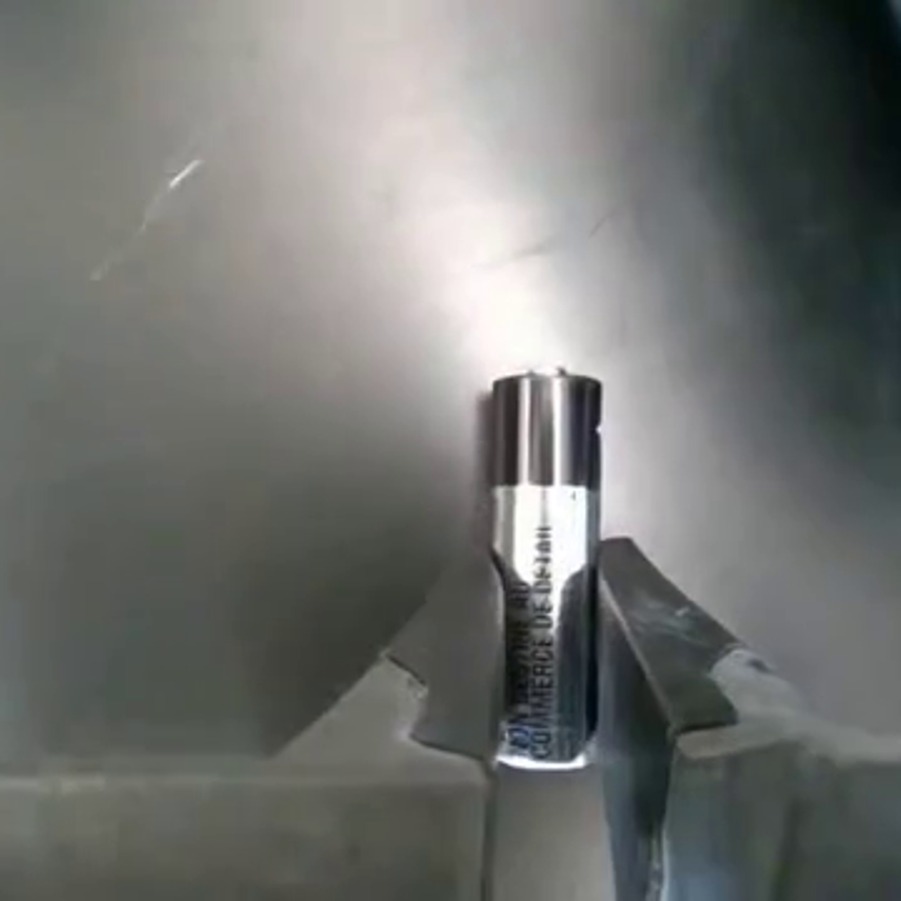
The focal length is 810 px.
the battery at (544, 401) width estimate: 11 mm.
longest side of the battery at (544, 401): 46 mm.
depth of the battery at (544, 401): 97 mm.
